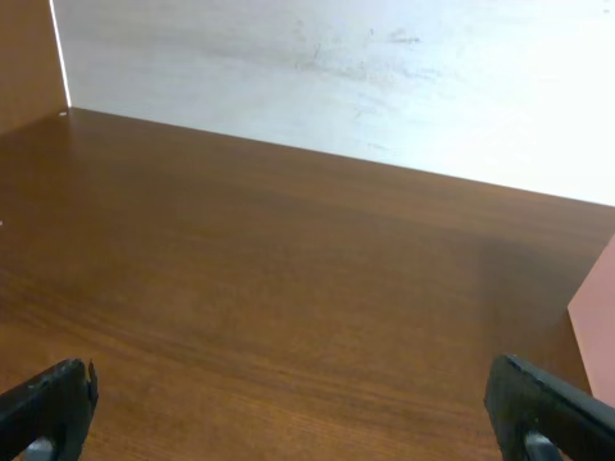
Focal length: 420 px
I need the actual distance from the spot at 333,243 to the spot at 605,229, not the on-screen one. around 35.4 centimeters
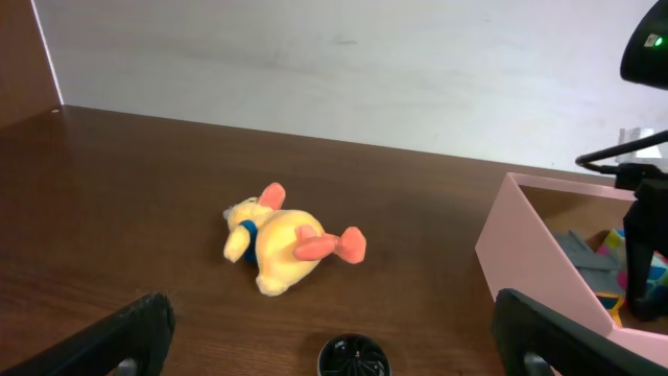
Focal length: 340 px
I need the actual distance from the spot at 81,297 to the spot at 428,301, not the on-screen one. around 30.6 centimeters
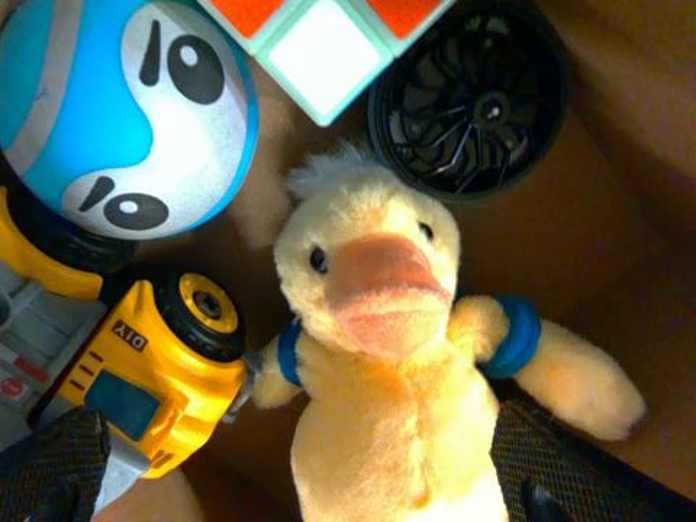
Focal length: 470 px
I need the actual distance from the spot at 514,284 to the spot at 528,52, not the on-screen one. around 8.1 centimeters
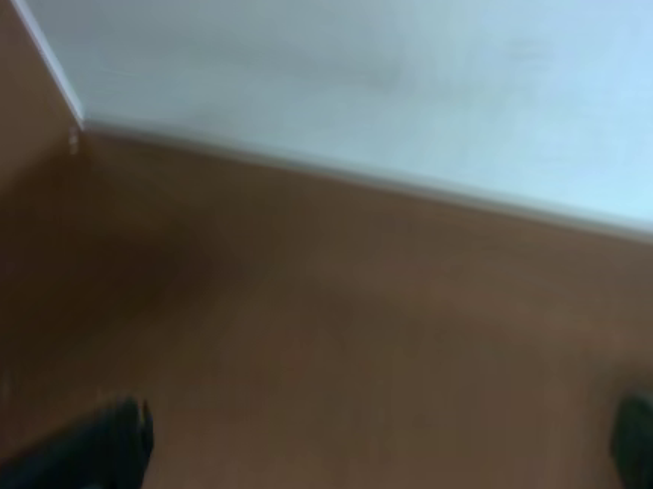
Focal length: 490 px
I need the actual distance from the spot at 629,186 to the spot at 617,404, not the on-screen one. around 21.0 centimeters
